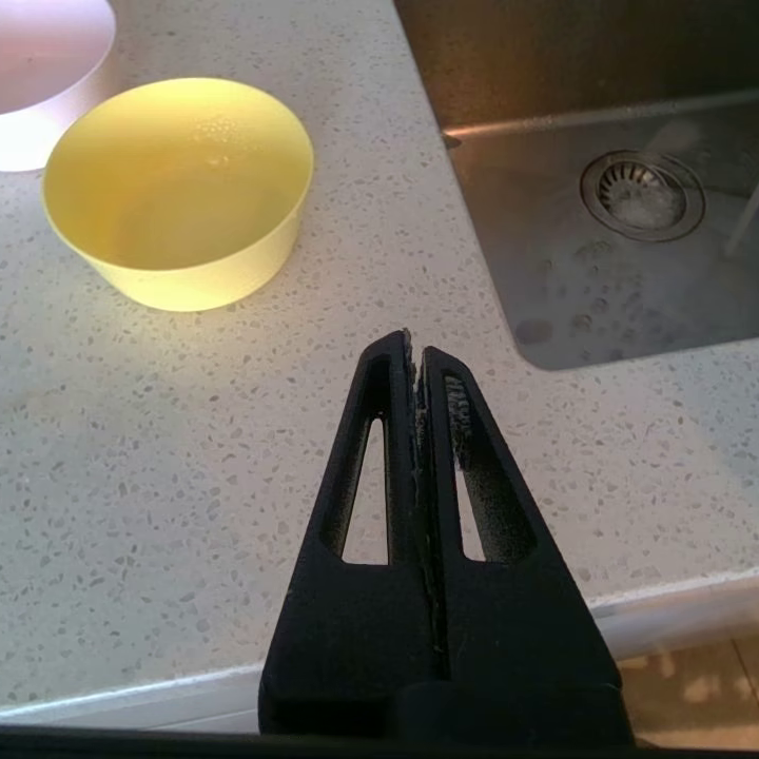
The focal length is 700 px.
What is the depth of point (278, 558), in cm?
26.3
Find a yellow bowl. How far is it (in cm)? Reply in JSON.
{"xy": [177, 172], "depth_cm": 35.4}
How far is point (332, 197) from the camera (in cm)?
36.0
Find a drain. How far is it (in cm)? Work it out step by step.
Position in the image: (641, 191)
Opposite edges: (582, 190), (704, 202)
Apparent size = √((704 - 582)² + (202 - 190)²) = 123 px
True size ≈ 11.1 cm
Depth = focal length · true size / apparent size = 700 · 11.1 / 123 = 63.2 cm
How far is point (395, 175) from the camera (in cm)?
36.7
